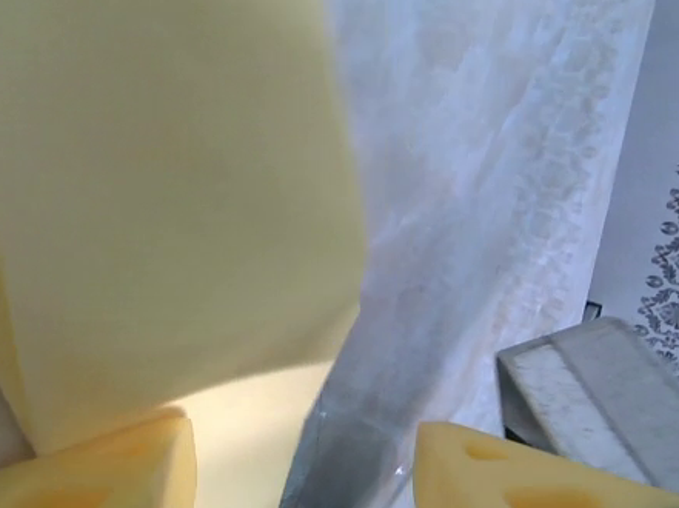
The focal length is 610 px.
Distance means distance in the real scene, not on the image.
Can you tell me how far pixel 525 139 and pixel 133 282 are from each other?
0.20 meters

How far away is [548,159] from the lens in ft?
0.94

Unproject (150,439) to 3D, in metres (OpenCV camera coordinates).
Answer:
(-0.025, 0.025, 0.081)

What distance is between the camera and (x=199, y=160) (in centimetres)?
9.3

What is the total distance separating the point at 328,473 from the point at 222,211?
9.9 centimetres

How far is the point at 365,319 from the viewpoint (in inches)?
6.39

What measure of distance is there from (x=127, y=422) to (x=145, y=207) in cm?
3.6

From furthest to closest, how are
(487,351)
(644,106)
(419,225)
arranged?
(644,106) > (487,351) > (419,225)

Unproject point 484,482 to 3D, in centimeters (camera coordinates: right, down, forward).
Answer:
(1.7, 2.6, 7.2)

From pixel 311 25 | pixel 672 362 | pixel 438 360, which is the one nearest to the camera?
pixel 311 25

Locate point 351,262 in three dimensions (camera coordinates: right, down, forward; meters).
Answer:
(0.003, 0.002, 0.146)

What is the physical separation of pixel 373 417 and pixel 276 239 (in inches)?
3.58

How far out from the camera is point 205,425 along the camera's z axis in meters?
0.12

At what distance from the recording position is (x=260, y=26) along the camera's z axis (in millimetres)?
96

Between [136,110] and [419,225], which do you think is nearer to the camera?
[136,110]

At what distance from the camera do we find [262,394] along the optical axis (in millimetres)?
129

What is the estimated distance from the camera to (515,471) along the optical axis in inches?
2.96

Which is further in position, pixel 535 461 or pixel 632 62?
pixel 632 62

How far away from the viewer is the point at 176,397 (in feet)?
0.34

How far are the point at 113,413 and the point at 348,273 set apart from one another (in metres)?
0.07

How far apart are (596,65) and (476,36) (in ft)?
0.59

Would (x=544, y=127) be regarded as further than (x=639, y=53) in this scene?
No

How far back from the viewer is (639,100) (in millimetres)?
557
